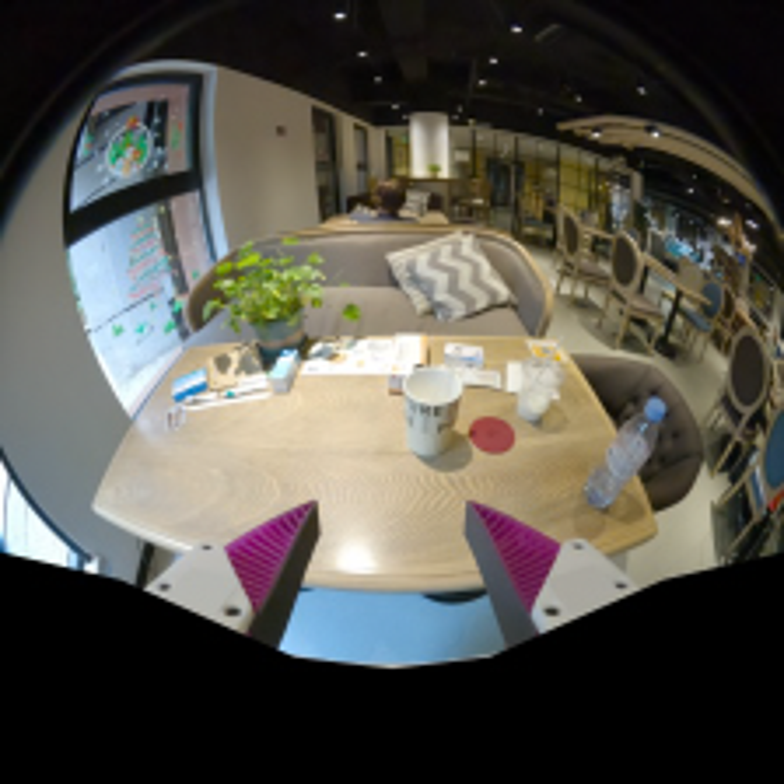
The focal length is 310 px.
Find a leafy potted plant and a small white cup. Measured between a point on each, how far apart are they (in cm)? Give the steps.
Leafy potted plant: pixel (271, 295), depth ≈ 62.6 cm
Small white cup: pixel (439, 386), depth ≈ 50.3 cm
Gap across the image ≈ 40.7 cm
Depth gap = 62.6 - 50.3 = 12.3 cm
Distance = √(gap across the image² + depth gap²) = √(40.7² + 12.3²) = 42.5 cm
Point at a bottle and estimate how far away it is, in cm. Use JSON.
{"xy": [635, 442], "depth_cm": 32.4}
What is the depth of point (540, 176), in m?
4.531
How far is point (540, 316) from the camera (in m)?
1.192
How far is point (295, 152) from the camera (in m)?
2.262
